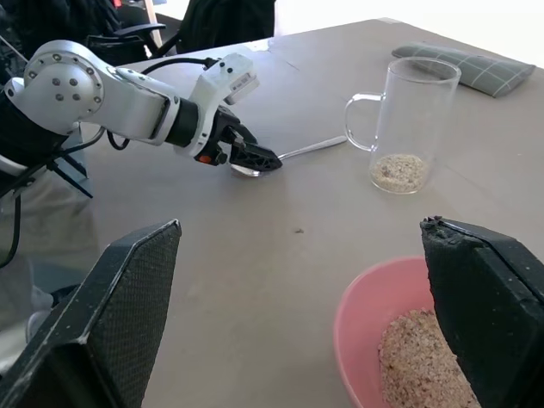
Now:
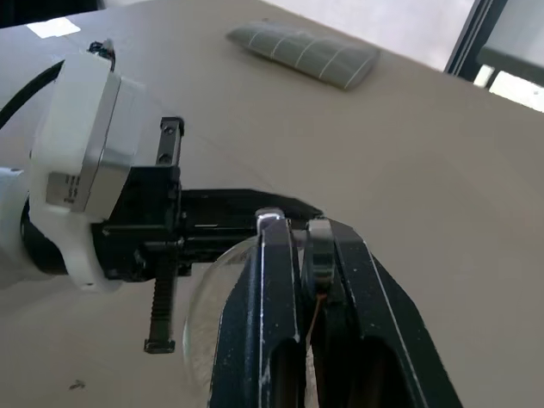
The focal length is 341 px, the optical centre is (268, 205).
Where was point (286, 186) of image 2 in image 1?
[436, 154]
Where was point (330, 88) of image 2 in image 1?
[480, 94]
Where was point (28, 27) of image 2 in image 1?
[243, 44]
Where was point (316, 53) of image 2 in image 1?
[470, 66]
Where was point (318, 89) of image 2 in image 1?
[469, 94]
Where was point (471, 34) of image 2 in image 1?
out of view
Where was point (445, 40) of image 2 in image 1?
out of view
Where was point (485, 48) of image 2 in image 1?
out of view
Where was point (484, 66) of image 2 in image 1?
out of view
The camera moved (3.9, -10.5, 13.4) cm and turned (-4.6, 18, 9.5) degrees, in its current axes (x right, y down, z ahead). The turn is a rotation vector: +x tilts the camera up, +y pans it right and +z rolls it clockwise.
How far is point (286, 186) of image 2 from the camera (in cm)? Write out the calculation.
Match in image 1: (436, 154)
Lens distortion: small
With the camera's turn undone = (436, 154) rotated by (4.6, -18, -9.5) degrees = (308, 115)
Disparity in y = 115 - 186 = -71 px
Pixels from centre = 115 - 205 = -90 px
Depth = (focal length × move down - pixels from centre × move ahead) / disparity = (341 × (-10.5) - (-90) × 13.4) / (-71) = (-3580.5 - (-1206)) / (-71) = -2374.5 / (-71) = 33.4 cm
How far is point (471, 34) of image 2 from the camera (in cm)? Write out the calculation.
Match in image 1: out of view, so can't triangulate
Estimated depth ≈ 65.6 cm
